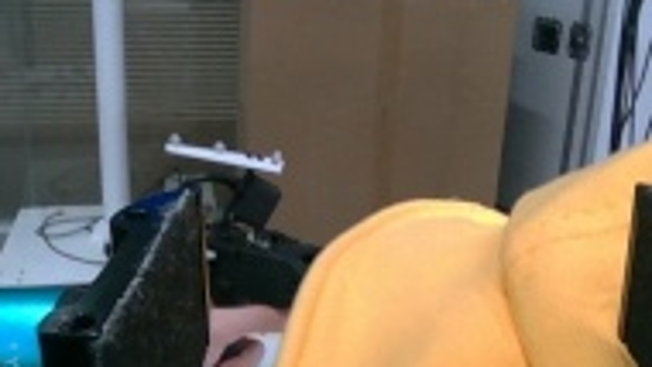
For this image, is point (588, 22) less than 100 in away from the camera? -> Yes
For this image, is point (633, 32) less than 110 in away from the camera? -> Yes
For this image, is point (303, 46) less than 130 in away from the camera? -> Yes
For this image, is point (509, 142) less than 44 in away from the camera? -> No
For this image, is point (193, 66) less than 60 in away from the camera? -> No
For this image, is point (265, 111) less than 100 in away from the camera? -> Yes
